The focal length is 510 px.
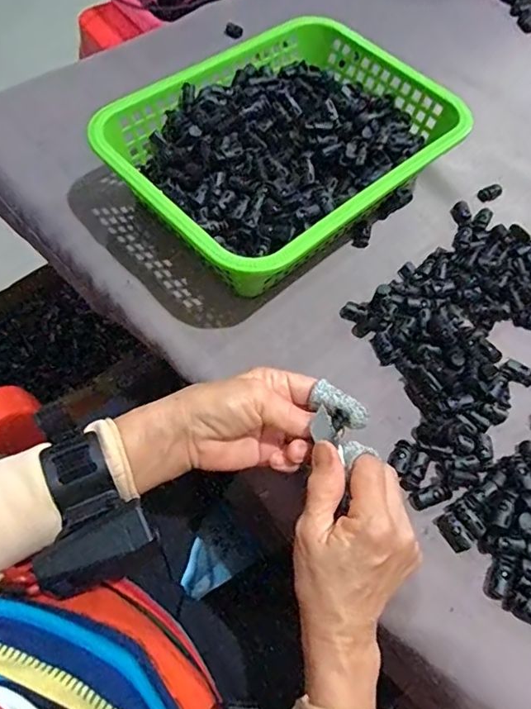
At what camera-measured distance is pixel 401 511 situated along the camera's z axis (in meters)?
0.316

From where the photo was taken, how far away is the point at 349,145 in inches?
17.74

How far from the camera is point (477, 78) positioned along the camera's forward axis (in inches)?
24.94

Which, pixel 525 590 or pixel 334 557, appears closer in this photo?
pixel 334 557

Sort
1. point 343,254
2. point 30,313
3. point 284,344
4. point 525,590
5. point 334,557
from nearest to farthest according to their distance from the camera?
1. point 334,557
2. point 525,590
3. point 284,344
4. point 343,254
5. point 30,313

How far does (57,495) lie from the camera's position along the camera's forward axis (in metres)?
0.304

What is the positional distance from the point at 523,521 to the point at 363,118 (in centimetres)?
36.3

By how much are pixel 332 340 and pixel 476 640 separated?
23.8 centimetres

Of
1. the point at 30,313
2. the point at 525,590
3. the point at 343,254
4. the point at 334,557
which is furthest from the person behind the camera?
the point at 30,313

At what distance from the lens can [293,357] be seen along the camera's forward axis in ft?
1.390

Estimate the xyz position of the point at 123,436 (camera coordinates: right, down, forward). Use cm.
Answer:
(-9.1, 5.3, 32.8)

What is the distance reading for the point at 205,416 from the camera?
0.330 metres

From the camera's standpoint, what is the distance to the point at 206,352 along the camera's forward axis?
0.417m

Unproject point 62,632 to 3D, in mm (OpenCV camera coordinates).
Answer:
(-114, 156, 285)

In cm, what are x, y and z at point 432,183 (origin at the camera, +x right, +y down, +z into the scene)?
(17.1, -17.5, 52.7)

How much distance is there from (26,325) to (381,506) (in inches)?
27.77

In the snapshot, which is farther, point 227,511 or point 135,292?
point 227,511

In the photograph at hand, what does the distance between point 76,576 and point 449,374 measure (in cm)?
29.9

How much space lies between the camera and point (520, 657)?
12.89 inches

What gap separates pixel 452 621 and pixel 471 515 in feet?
0.234

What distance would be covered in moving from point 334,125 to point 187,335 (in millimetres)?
234

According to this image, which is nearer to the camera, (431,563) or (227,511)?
(431,563)

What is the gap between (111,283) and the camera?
1.466 feet
